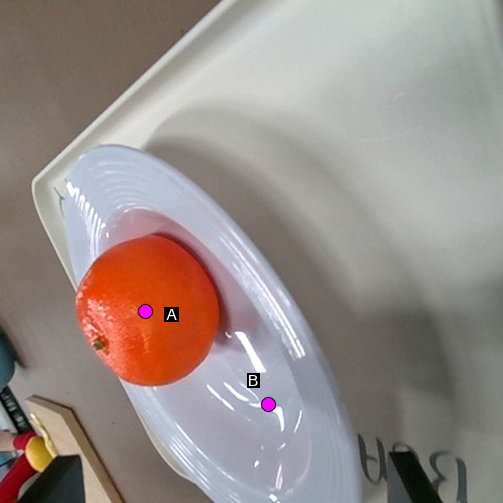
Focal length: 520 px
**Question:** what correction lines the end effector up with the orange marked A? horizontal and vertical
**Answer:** left by 4.4 cm / up by 3.5 cm

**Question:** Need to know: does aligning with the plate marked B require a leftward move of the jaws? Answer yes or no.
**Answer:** no

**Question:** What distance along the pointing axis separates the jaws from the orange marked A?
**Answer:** 6.7 cm

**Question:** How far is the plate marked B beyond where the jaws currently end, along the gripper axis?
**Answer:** 11.4 cm

